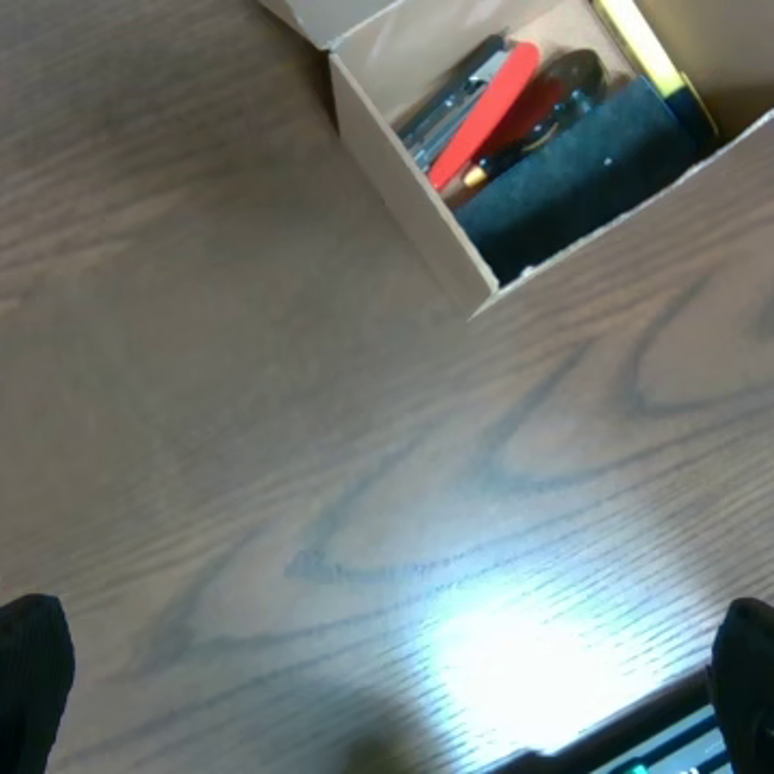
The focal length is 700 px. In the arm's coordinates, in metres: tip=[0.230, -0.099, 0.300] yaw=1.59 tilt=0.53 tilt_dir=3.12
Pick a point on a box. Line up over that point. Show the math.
Box: pixel (396, 41)
Spot straight below the gripper: (369, 486)
Offset right in the image ≈ 0.009 m
Offset up in the image ≈ 0.225 m
Image right, in the arm's axes = (cos(yaw), sin(yaw)) = (cos(1.59), sin(1.59)) = (-0.019, 1.000)
Image up, in the arm's axes = (-sin(yaw), cos(yaw)) = (-1.000, -0.019)
Move = offset right · image right + offset up · image up = 0.009 · (-0.019, 1.000) + 0.225 · (-1.000, -0.019) = (-0.225, 0.005) m
Target = tip + move = (0.230, -0.099) + (-0.225, 0.005) = (0.005, -0.094) m
Length of the move = √((-0.225)² + 0.005²) = 0.225 m
Lined up to begin with (within 0.02 m)? 0.225 ≥ 0.02, so no
